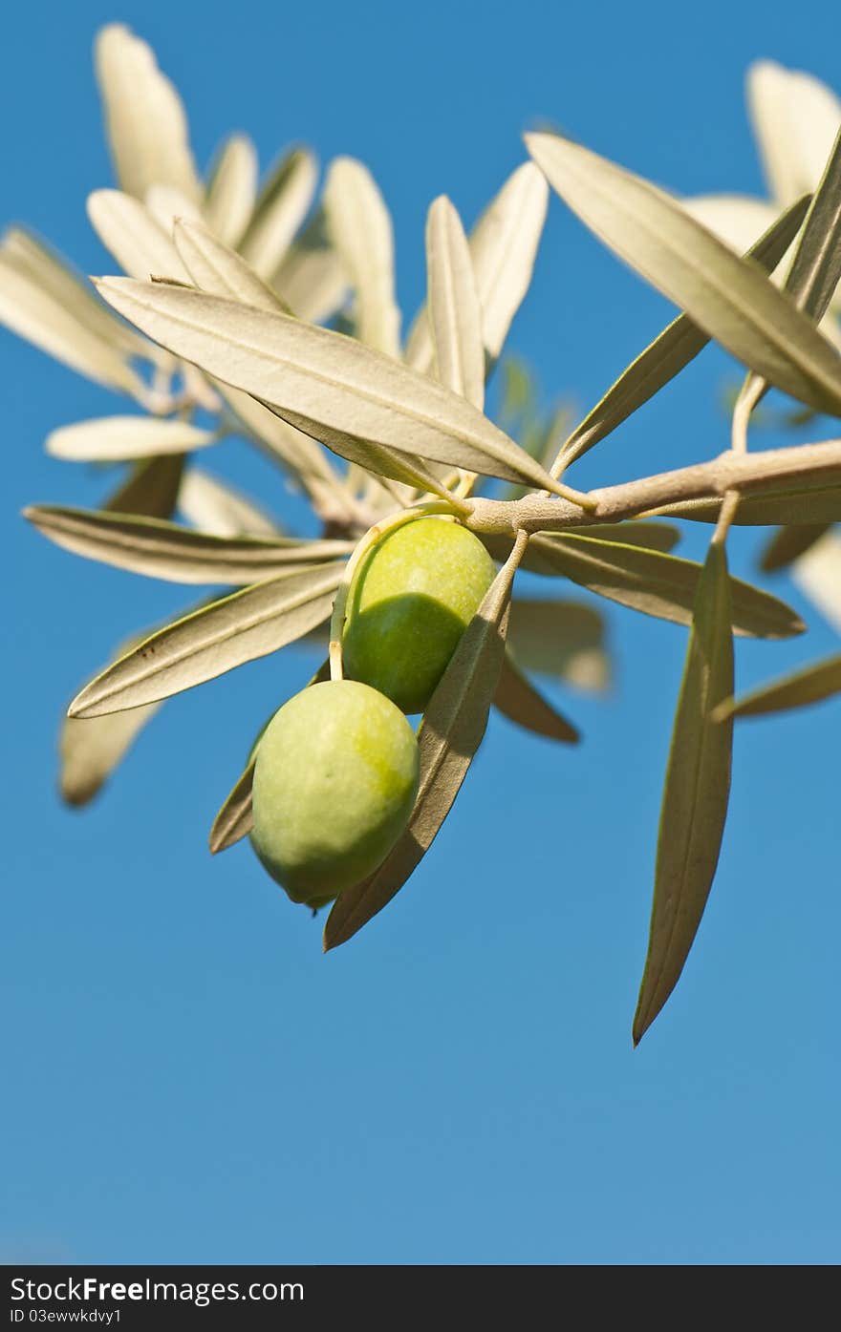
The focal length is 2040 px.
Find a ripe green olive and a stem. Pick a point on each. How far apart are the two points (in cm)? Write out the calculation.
Ripe green olive: pixel (331, 789), depth ≈ 19.6 cm
Stem: pixel (356, 562), depth ≈ 21.4 cm
Gap in the image plane ≈ 2.3 cm
Depth gap = 21.4 - 19.6 = 1.8 cm
Total distance = √(gap in the image plane² + depth gap²) = √(2.3² + 1.8²) = 2.9 cm
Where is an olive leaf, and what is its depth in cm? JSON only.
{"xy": [693, 794], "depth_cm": 19.7}
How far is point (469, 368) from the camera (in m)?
0.244
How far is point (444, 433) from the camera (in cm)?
20.3
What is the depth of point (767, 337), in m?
0.186
